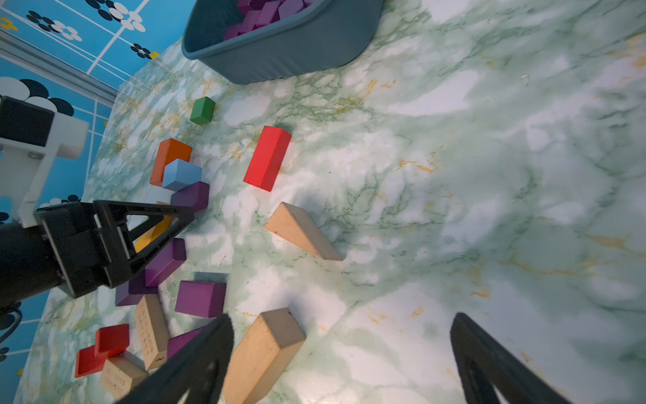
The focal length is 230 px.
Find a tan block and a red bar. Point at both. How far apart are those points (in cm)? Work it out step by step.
Tan block: pixel (262, 353), depth: about 15.1 cm
Red bar: pixel (267, 159), depth: about 22.1 cm
Gap in the image plane: about 13.4 cm
Depth gap = 22.1 - 15.1 = 7.0 cm
Total distance = sqrt(gap in the image plane^2 + depth gap^2) = sqrt(13.4^2 + 7.0^2) = 15.1 cm
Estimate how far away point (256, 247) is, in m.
0.219
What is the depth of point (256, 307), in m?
0.200
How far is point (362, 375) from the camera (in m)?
0.147
